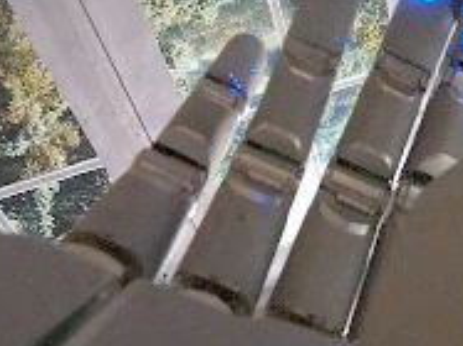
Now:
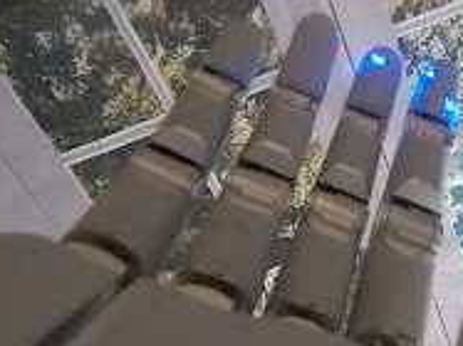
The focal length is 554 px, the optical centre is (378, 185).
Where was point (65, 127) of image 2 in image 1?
out of view
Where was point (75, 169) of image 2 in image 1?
out of view
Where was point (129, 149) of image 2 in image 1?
out of view
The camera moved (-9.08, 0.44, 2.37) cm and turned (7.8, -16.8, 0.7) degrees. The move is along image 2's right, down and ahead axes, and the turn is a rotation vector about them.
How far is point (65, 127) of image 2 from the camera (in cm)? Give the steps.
Match in image 1: out of view, so can't triangulate
Depth by eye ≈ 49.9 cm
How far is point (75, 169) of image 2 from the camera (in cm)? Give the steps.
Match in image 1: out of view, so can't triangulate
Depth by eye ≈ 51.9 cm
